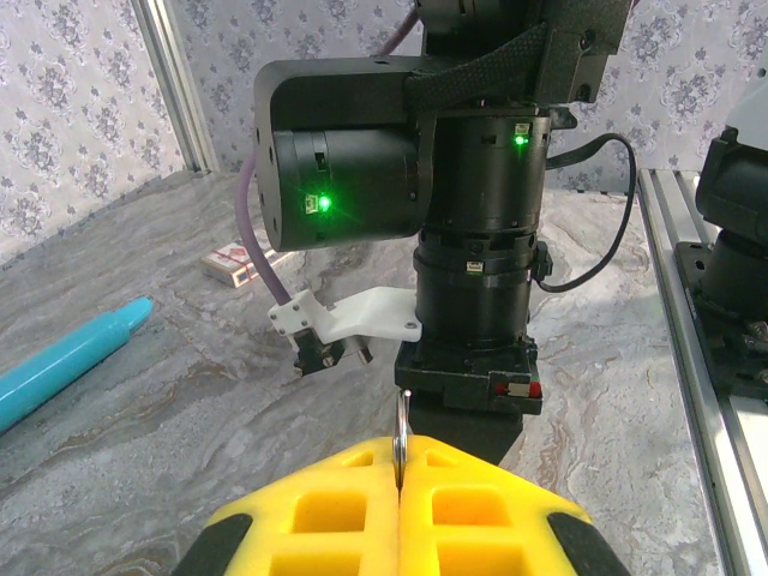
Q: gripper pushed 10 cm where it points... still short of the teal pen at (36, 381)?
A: yes
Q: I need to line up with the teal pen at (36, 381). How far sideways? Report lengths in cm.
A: left 27.0 cm
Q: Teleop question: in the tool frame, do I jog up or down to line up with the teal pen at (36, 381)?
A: down
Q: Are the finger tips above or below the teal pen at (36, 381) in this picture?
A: below
